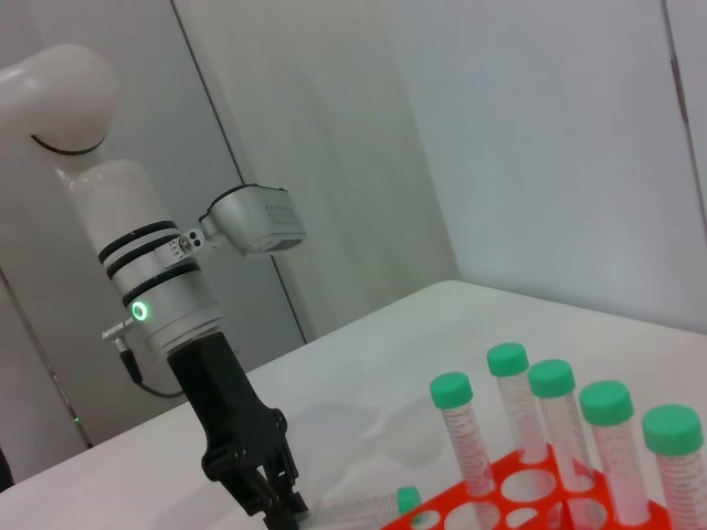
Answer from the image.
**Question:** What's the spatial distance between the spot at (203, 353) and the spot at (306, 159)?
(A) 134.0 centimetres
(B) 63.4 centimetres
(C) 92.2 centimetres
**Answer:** C

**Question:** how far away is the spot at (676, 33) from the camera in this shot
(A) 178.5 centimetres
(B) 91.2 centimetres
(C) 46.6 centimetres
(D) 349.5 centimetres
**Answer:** C

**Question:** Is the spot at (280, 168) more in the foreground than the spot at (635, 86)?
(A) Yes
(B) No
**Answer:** B

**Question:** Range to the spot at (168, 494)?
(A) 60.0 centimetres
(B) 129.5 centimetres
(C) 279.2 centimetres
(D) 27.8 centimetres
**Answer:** A

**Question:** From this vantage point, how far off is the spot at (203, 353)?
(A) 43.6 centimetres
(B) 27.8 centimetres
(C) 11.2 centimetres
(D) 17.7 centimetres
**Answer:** A

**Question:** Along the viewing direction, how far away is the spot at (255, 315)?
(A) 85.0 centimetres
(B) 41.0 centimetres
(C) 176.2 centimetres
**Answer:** C

